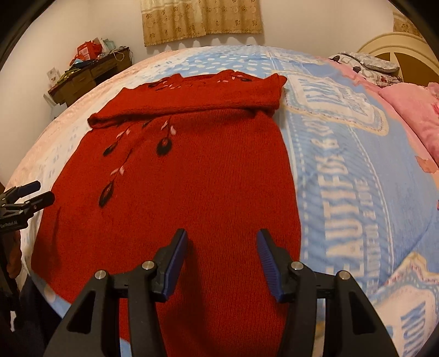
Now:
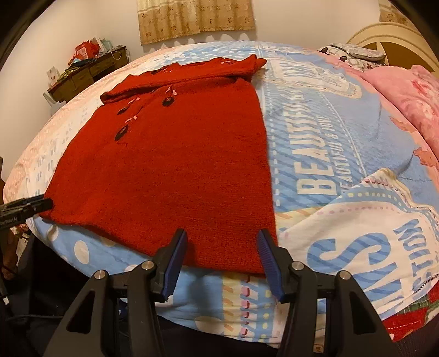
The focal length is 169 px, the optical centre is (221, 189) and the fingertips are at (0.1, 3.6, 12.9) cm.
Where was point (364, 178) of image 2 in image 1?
[392, 275]
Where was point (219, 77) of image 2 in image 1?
[232, 109]
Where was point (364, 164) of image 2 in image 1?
[394, 248]
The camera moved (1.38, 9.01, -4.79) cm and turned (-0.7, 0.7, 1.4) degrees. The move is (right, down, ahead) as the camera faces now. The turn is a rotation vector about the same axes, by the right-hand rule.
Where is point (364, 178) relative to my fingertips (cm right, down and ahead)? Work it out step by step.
In image 1: (392, 275)
Lens distortion: too large to triangulate
Estimated depth: about 13.6 cm
Right of the camera: about 15.8 cm
Down from the camera: about -1.1 cm
From the fingertips = (right, down, depth) - fingertips = (15.8, -1.1, 13.6) - (0.1, 3.6, 12.9) = (15.7, -4.7, 0.7) cm
Would the fingertips close on that exact spot? no
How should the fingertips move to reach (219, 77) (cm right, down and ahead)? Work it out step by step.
In image 1: (232, 109)
Lens distortion: too large to triangulate
Estimated depth: about 25.4 cm
Right of the camera: about -0.4 cm
Down from the camera: about -20.0 cm
From the fingertips = (right, down, depth) - fingertips = (-0.4, -20.0, 25.4) - (0.1, 3.6, 12.9) = (-0.5, -23.6, 12.5) cm
Would the fingertips close on that exact spot? no
